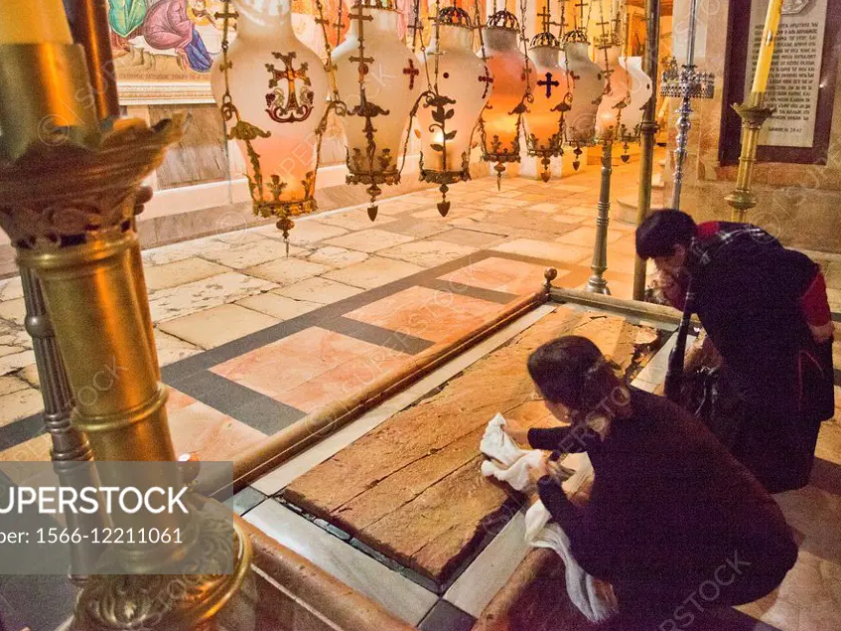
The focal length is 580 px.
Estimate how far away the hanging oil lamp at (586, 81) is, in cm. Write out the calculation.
Opposite edges: (580, 30), (583, 146)
Actual span ≈ 34.9 cm
Span in the image = √((583 − 580)² + (146 − 30)²) = 116 px
Depth = focal length × actual span / span in the image = 580 × 34.9 / 116 = 174.5 cm
